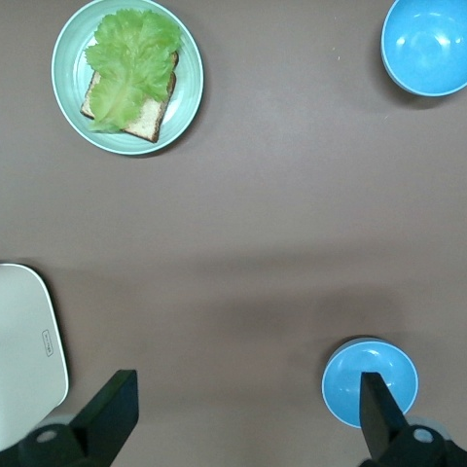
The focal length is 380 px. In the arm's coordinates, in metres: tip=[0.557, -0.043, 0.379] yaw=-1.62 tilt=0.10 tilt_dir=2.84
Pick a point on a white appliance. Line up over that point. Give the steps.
White appliance: at (13, 364)
Where the gripper would land: (273, 232)
Gap right in the picture ≈ -0.320 m
Gap up in the picture ≈ -0.141 m
Picture right, in the arm's axes = (cos(yaw), sin(yaw)) = (cos(-1.62), sin(-1.62)) = (-0.049, -0.999)
Picture up, in the arm's axes = (-sin(yaw), cos(yaw)) = (0.999, -0.049)
Move = gap right * picture right + gap up * picture up = -0.320 * (-0.049, -0.999) + (-0.141) * (0.999, -0.049) = (-0.125, 0.327) m
Target = tip + move = (0.557, -0.043) + (-0.125, 0.327) = (0.432, 0.284) m
Distance to move = sqrt((-0.125)^2 + 0.327^2) = 0.350 m
Lined up to begin with (within 0.02 m)? 0.350 >= 0.02, so no
